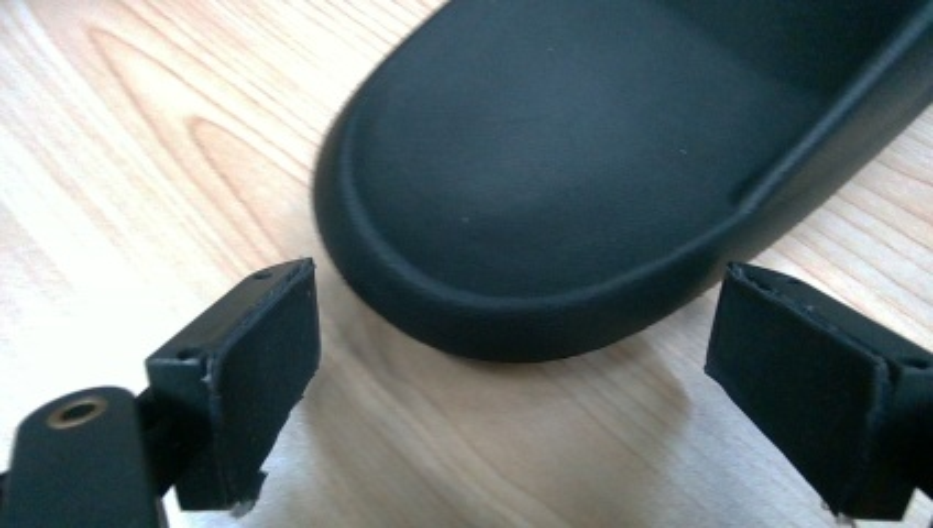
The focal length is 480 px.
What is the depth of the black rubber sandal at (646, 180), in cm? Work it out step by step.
Actual span ≈ 12.5 cm
Opposite edges: (317, 180), (843, 180)
Apparent span = 843 - 317 = 526 px
Depth = focal length × actual span / apparent span = 480 × 12.5 / 526 = 11.4 cm
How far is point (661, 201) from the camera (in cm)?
9.9
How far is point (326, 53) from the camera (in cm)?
14.2
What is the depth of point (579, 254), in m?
0.093
